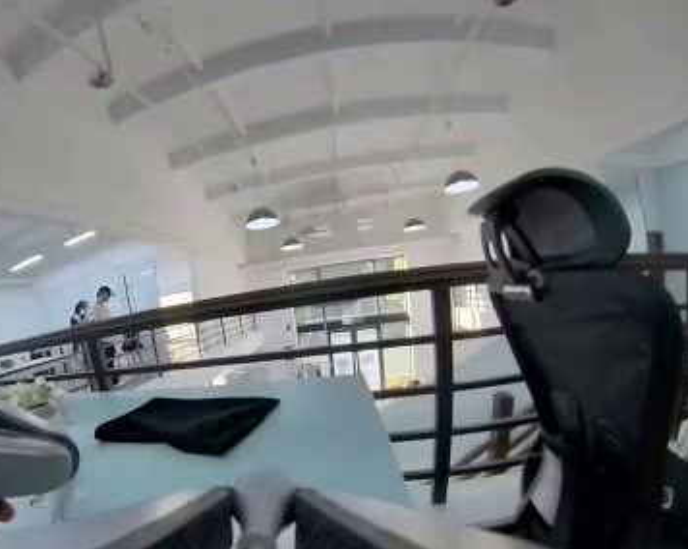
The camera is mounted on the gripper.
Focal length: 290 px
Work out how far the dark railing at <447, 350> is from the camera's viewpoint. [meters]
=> 0.97
